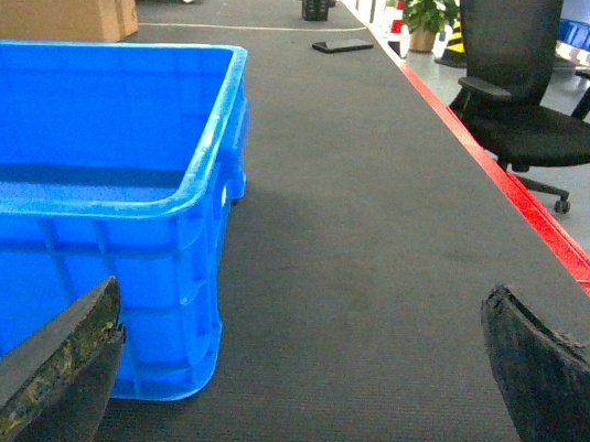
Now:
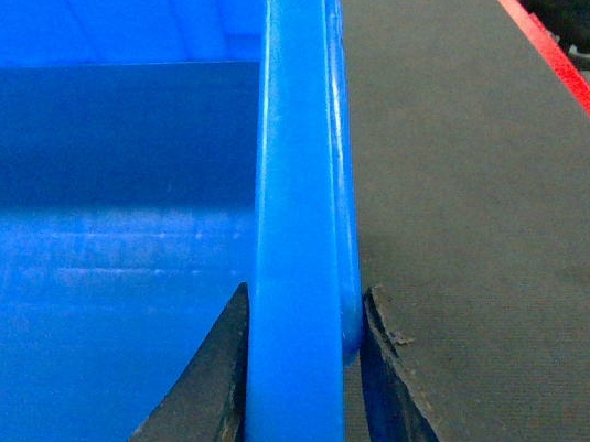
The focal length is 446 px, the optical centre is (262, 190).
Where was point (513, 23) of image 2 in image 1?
[433, 110]
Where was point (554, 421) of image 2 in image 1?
[426, 340]
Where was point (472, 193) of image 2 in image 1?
[385, 205]
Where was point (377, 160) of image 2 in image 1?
[312, 182]
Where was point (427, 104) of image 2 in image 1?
[358, 152]
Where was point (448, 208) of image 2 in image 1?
[364, 213]
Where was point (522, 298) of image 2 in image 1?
[413, 267]
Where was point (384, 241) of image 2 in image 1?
[309, 229]
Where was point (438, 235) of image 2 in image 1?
[353, 227]
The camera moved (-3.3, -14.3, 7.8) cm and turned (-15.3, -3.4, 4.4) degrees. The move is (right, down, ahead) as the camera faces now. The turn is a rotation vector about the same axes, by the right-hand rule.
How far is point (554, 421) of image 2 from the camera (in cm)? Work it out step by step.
In image 1: (426, 340)
Lens distortion: small
Corrected for the turn = (426, 340) rotated by (15.3, 3.4, -4.4) degrees = (454, 204)
Parallax in y = 204 - 421 = -217 px
Pixels from centre = 204 - 190 = 14 px
Depth = (focal length * move down - pixels from centre * move ahead) / parallax = (446 * (-14.3) - 14 * 7.8) / (-217) = (-6377.8 - 109.2) / (-217) = -6487 / (-217) = 29.9 cm
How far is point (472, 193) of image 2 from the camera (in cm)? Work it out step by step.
In image 1: (385, 205)
Lens distortion: small
Corrected for the turn = (385, 205) rotated by (15.3, 3.4, -4.4) degrees = (414, 72)
Parallax in y = 72 - 193 = -121 px
Pixels from centre = 72 - 190 = -118 px
Depth = (focal length * move down - pixels from centre * move ahead) / parallax = (446 * (-14.3) - (-118) * 7.8) / (-121) = (-6377.8 - (-920.4)) / (-121) = -5457.4 / (-121) = 45.1 cm
